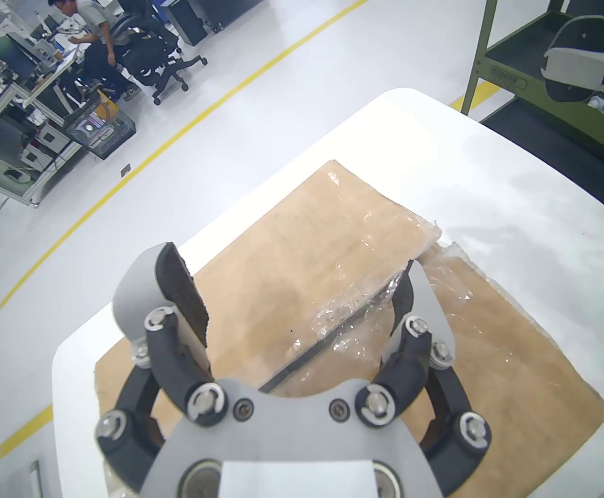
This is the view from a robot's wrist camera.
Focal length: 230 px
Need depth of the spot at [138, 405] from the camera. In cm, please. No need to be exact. 7
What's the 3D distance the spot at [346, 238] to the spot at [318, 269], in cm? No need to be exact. 3
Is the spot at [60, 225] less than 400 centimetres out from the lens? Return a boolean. true
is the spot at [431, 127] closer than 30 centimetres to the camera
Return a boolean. false
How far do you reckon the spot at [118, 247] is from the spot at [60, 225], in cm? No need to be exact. 111
